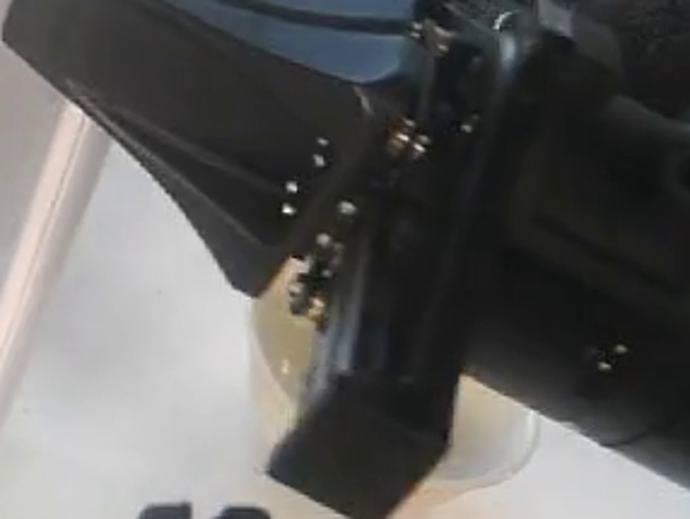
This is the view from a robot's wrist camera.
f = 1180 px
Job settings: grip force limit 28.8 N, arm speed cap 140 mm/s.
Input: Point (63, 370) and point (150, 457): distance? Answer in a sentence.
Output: The distance is about 54 millimetres.
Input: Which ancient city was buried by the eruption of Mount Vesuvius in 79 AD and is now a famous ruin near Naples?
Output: Pompeii was buried by that eruption.
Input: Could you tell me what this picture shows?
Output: It is a blurry close-up of dark, shiny gripper parts with small metallic-looking spots, above a pale surface with a rounded, cream-coloured object partly hidden behind them.
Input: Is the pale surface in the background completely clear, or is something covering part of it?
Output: It is partly covered, with dark parts and a rounded pale object in front of it.
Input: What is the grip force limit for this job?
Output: The grip force limit is 28.8 N.
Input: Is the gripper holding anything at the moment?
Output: I can't tell for sure, because the dark parts overlap a rounded pale object and the view is blurry.
